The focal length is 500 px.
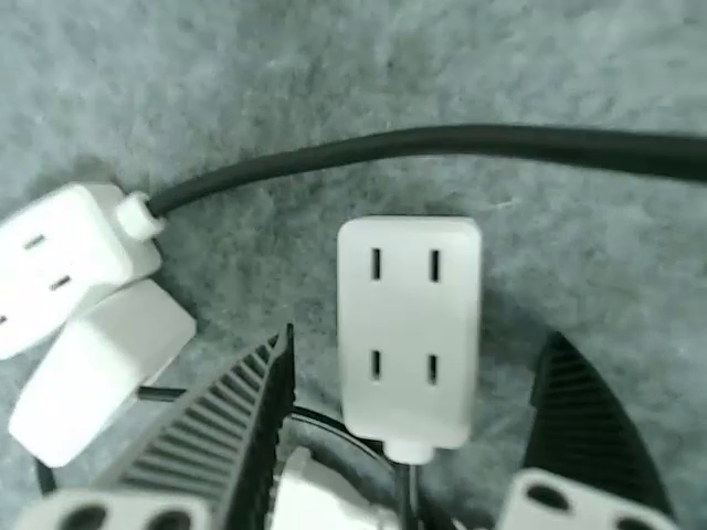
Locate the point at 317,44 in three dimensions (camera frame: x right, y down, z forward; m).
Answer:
(-0.008, -0.053, 0.122)

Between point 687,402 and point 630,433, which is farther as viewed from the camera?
point 687,402

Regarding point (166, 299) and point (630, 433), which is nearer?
point (630, 433)

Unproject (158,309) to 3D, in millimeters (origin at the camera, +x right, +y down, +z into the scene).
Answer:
(-52, 12, 135)

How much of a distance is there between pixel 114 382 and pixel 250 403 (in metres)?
0.047

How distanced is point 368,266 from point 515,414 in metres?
0.056

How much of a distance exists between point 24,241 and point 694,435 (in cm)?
16.9

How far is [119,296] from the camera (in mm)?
128

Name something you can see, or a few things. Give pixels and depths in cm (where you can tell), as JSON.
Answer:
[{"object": "black cable", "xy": [443, 144]}, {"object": "double socket block", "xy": [409, 325], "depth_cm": 10.6}]

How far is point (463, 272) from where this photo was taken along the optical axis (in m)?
0.100

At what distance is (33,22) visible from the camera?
0.141 metres

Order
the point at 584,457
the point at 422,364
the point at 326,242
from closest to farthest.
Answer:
the point at 584,457 → the point at 422,364 → the point at 326,242

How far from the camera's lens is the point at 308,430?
5.57 inches

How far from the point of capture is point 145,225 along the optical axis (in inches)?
5.28

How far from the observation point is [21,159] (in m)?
0.150

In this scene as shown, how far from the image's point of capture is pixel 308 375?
138mm

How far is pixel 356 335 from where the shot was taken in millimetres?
110

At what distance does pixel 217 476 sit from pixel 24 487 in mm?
145
